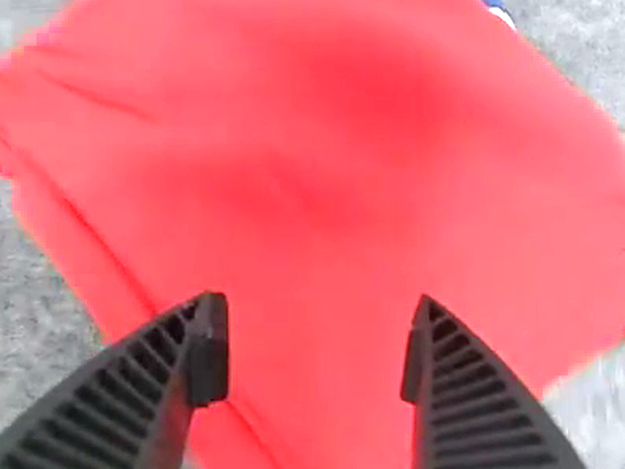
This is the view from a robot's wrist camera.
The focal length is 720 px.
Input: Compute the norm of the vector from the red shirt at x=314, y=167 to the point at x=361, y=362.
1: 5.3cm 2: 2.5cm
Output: 1
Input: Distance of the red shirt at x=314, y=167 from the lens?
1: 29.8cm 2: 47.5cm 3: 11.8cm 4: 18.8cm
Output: 4
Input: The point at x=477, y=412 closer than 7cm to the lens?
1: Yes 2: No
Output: 2
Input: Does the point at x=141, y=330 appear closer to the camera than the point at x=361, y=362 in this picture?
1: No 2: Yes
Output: 2
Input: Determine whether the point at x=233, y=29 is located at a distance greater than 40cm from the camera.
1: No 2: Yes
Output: 1
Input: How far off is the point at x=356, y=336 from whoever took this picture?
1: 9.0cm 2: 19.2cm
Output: 2
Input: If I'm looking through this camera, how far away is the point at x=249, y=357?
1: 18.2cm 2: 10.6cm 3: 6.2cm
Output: 1
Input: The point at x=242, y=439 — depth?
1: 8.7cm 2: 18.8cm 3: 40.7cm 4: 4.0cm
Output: 2
